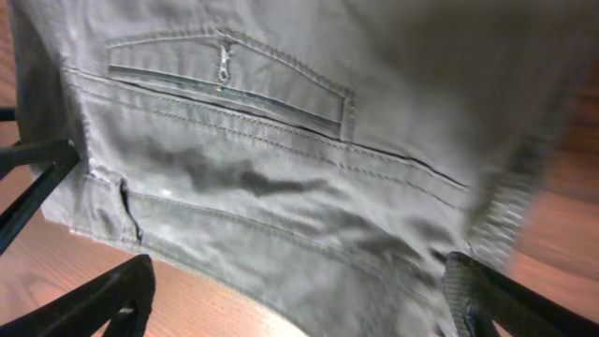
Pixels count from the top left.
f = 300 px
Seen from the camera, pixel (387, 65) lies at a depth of 12.7cm.
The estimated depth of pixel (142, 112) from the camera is 17.7cm.
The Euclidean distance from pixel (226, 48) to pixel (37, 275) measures 36.0cm.
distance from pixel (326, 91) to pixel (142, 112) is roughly 11.0cm
